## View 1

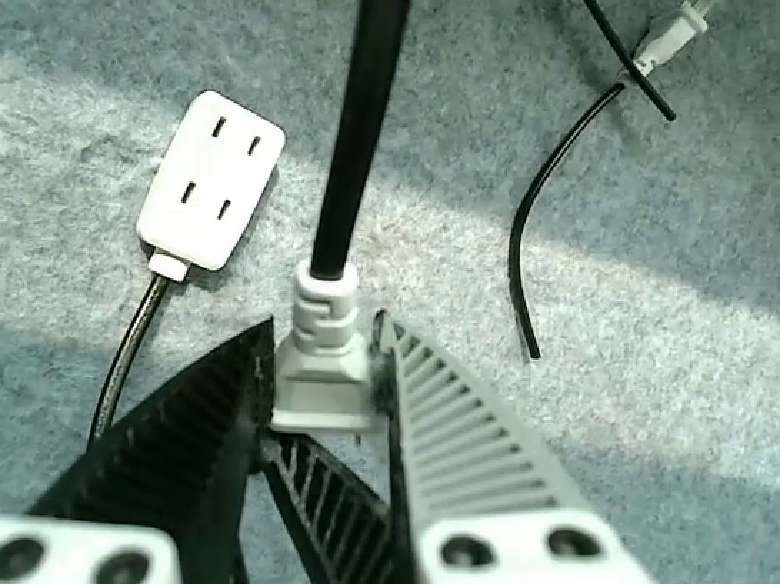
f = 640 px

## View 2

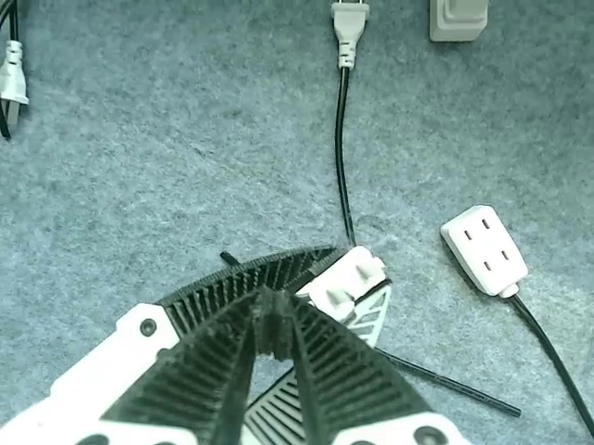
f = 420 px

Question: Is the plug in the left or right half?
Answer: right

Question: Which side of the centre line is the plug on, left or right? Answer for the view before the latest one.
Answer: right

